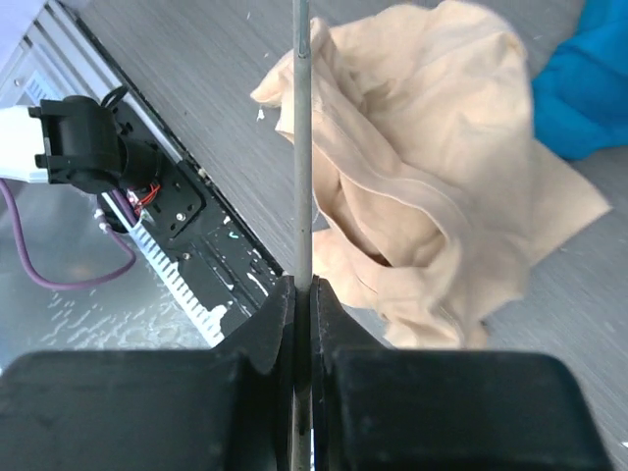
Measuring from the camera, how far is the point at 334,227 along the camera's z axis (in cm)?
34.4

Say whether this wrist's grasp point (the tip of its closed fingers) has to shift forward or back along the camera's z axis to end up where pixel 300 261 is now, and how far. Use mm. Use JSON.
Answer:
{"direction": "back", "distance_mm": 20}

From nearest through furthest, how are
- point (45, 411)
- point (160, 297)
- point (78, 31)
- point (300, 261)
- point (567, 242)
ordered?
point (45, 411), point (300, 261), point (567, 242), point (160, 297), point (78, 31)

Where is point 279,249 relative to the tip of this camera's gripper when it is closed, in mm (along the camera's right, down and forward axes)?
(-32, -6, 300)

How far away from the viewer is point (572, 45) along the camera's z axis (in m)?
0.317

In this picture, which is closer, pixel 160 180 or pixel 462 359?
pixel 462 359

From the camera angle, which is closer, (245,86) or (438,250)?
(438,250)

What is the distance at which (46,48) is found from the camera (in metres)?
0.569

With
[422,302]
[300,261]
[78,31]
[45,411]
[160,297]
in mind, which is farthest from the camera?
[78,31]

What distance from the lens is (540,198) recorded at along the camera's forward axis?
1.171ft

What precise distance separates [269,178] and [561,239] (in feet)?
1.002

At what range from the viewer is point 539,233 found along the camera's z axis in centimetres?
35.9

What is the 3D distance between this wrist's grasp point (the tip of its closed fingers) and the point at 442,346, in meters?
0.165

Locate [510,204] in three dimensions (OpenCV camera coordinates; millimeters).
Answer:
(159, -28, 302)

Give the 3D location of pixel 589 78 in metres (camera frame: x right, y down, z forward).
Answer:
(0.230, -0.133, 0.313)

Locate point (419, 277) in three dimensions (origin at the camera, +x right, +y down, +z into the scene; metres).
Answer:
(0.076, 0.026, 0.264)

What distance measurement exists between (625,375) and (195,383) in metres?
0.436

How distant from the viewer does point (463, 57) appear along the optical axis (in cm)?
30.4

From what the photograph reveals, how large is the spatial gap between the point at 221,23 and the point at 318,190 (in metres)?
0.280

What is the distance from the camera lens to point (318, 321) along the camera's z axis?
0.323ft

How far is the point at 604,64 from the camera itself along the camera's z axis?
302 mm

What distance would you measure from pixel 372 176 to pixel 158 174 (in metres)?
0.305

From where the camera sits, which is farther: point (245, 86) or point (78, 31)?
point (78, 31)

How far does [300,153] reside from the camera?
13.2 cm

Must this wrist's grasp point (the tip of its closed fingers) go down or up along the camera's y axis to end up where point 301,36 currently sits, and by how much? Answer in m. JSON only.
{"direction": "up", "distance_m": 0.088}

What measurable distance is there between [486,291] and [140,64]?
1.661ft

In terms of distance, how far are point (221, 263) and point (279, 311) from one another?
381mm
